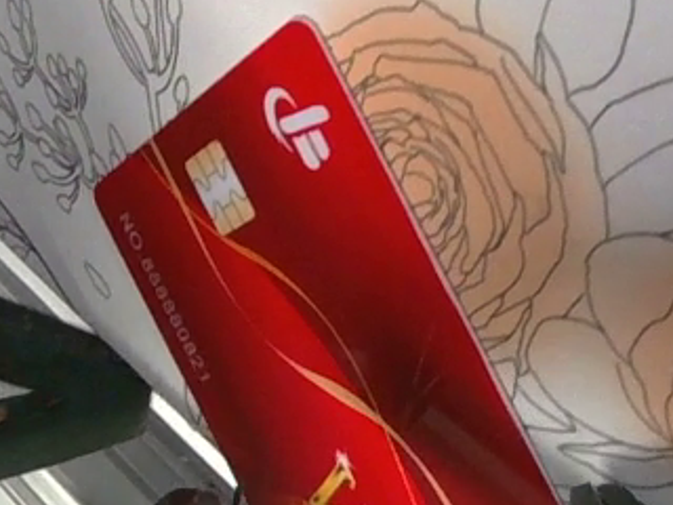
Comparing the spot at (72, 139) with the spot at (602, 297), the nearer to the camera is the spot at (602, 297).
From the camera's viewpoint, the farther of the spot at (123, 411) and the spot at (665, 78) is the spot at (123, 411).
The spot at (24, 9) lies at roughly 0.134 metres from the camera.
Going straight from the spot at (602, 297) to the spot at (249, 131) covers 0.047 metres.
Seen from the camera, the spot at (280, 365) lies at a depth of 0.120 metres.
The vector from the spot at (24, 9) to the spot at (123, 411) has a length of 0.066 metres.
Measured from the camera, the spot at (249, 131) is 0.109 metres away.
